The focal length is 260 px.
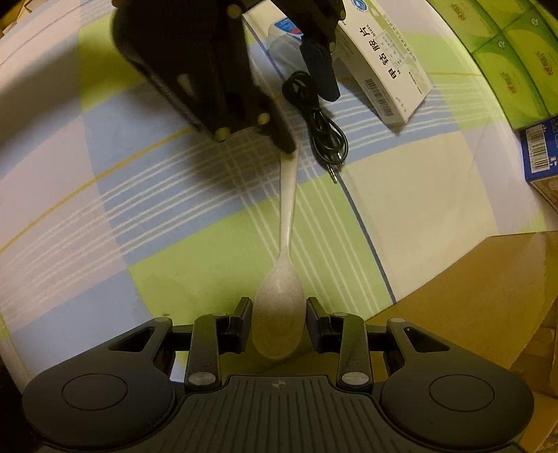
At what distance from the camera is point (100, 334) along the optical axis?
156mm

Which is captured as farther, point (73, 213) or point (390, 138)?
point (390, 138)

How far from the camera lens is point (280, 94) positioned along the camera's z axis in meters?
0.18

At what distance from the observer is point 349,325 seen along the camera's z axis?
3.42 inches

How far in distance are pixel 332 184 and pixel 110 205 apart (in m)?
0.16

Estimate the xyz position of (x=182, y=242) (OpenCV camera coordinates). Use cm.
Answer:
(-6.3, 0.2, 16.7)

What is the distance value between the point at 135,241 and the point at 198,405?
0.15 metres

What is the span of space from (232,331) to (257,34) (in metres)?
0.23

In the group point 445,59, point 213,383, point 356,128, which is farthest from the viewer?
point 445,59

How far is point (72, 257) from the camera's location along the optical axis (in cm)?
15.2

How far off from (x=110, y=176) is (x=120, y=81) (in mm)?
85

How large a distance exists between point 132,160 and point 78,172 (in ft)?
0.16

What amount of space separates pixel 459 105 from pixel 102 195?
0.36 meters

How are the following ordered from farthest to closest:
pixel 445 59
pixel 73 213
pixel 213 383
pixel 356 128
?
pixel 445 59 > pixel 356 128 > pixel 73 213 > pixel 213 383

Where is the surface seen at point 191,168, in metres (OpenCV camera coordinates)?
(-0.059, -0.049, 0.168)

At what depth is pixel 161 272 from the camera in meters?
0.17

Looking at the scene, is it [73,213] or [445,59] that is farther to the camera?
[445,59]

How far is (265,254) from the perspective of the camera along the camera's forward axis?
0.18 metres

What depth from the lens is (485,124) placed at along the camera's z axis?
0.722ft

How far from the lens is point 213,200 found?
0.17m

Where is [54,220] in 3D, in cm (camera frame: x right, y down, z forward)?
(-17.5, -1.5, 14.9)

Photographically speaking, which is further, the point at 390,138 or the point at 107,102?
the point at 390,138

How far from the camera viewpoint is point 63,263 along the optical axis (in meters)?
0.15
